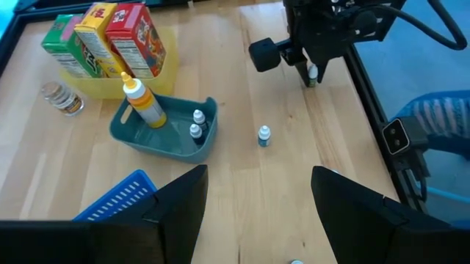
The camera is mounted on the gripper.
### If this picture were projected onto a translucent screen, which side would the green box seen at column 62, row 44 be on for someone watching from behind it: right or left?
right

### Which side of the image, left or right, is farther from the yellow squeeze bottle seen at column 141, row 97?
right

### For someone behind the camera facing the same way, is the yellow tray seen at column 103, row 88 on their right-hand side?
no

